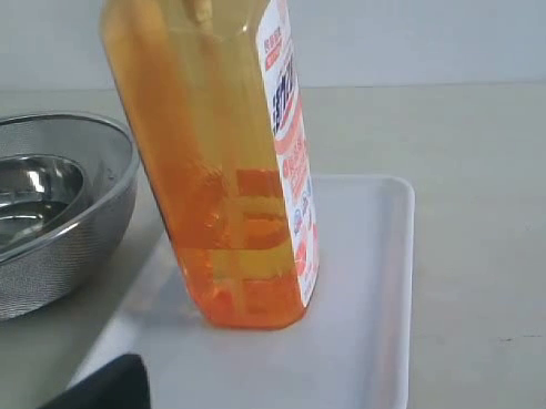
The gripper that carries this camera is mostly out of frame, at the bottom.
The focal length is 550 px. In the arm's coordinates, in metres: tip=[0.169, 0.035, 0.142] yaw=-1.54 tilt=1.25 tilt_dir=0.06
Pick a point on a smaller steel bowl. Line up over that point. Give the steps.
Smaller steel bowl: pixel (68, 163)
Going straight down, the gripper lands: below the image
Error right in the image ≈ -0.220 m
Error up in the image ≈ 0.289 m
Image right, in the arm's axes = (cos(yaw), sin(yaw)) = (cos(-1.54), sin(-1.54)) = (0.031, -1.000)
Image up, in the arm's axes = (-sin(yaw), cos(yaw)) = (1.000, 0.031)
Move = error right · image right + error up · image up = -0.220 · (0.031, -1.000) + 0.289 · (1.000, 0.031) = (0.282, 0.229) m
New position = tip + move = (0.169, 0.035) + (0.282, 0.229) = (0.451, 0.264) m
Length of the move = √(0.282² + 0.229²) = 0.363 m
Lined up before the move (within 0.02 m)? 0.363 ≥ 0.02, so no
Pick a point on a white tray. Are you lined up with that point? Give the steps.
White tray: pixel (319, 385)
Going straight down, the gripper lands: below the image
Error right in the image ≈ -0.030 m
Error up in the image ≈ 0.125 m
Image right, in the arm's axes = (cos(yaw), sin(yaw)) = (cos(-1.54), sin(-1.54)) = (0.031, -1.000)
Image up, in the arm's axes = (-sin(yaw), cos(yaw)) = (1.000, 0.031)
Move = error right · image right + error up · image up = -0.030 · (0.031, -1.000) + 0.125 · (1.000, 0.031) = (0.124, 0.034) m
New position = tip + move = (0.169, 0.035) + (0.124, 0.034) = (0.293, 0.069) m
Length of the move = √(0.124² + 0.034²) = 0.129 m
Lined up (within 0.02 m)? 0.129 ≥ 0.02, so no
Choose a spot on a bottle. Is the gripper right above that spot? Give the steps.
Bottle: pixel (203, 69)
Going straight down, the gripper lands: below the image
Error right in the image ≈ -0.068 m
Error up in the image ≈ 0.174 m
Image right, in the arm's axes = (cos(yaw), sin(yaw)) = (cos(-1.54), sin(-1.54)) = (0.031, -1.000)
Image up, in the arm's axes = (-sin(yaw), cos(yaw)) = (1.000, 0.031)
Move = error right · image right + error up · image up = -0.068 · (0.031, -1.000) + 0.174 · (1.000, 0.031) = (0.172, 0.073) m
New position = tip + move = (0.169, 0.035) + (0.172, 0.073) = (0.341, 0.108) m
Length of the move = √(0.172² + 0.073²) = 0.187 m
Lined up (within 0.02 m)? 0.187 ≥ 0.02, so no
